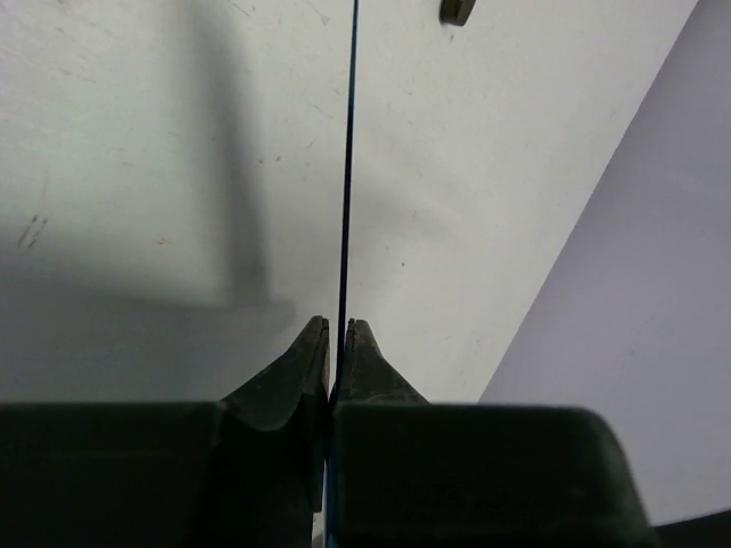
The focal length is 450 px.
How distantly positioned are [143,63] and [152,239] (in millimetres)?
36

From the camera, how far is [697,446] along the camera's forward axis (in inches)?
23.25

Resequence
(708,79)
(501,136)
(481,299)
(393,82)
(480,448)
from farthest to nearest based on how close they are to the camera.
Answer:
(708,79), (481,299), (501,136), (393,82), (480,448)

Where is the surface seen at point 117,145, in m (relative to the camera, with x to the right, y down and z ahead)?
(-0.045, -0.025, 0.083)

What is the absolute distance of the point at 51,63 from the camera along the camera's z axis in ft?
0.227

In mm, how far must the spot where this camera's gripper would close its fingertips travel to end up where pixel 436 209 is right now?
92

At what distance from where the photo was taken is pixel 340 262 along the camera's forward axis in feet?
0.546

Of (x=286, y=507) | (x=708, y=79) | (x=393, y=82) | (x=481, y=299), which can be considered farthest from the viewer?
(x=708, y=79)

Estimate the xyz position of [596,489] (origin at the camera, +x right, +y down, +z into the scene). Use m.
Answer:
(0.016, 0.014, 0.030)

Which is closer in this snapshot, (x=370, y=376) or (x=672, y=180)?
(x=370, y=376)

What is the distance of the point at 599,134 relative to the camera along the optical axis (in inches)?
17.39

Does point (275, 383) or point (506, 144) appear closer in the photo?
point (275, 383)

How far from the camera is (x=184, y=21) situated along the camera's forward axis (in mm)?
82

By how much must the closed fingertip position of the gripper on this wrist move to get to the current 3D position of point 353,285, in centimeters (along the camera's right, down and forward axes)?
(0.4, -1.4, 3.4)

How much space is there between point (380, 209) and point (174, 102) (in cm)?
9.6

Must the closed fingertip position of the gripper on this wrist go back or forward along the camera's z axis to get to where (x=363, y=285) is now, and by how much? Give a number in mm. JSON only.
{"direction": "forward", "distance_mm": 41}

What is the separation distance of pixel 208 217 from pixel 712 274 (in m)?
0.703

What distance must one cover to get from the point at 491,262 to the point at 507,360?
420mm

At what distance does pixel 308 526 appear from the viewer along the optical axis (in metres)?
0.082

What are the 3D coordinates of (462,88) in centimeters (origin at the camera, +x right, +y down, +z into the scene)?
(4.2, -7.6, 17.8)

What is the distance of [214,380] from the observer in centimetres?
13.9

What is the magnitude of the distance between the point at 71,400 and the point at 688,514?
760 millimetres

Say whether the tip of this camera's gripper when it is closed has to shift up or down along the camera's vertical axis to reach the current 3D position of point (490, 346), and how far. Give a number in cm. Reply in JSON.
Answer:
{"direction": "down", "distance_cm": 6.3}

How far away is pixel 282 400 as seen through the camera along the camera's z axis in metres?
0.080

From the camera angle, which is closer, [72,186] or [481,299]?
[72,186]

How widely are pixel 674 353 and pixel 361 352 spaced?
66.6cm

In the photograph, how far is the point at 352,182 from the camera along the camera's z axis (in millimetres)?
148
